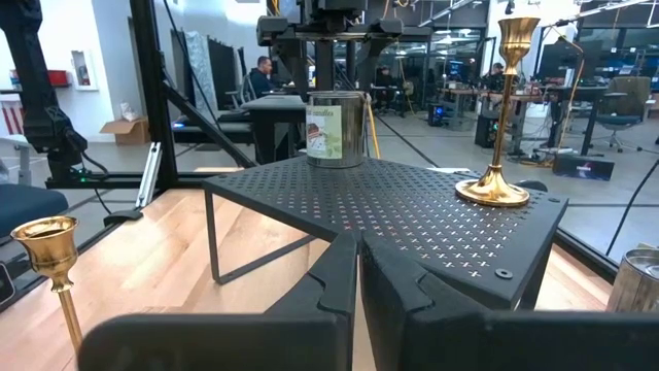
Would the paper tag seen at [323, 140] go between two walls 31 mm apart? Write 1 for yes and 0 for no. 0
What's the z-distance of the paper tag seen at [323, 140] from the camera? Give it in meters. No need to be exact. 0.40 m or so.
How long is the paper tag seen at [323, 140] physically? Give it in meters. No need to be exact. Approximately 0.06 m.
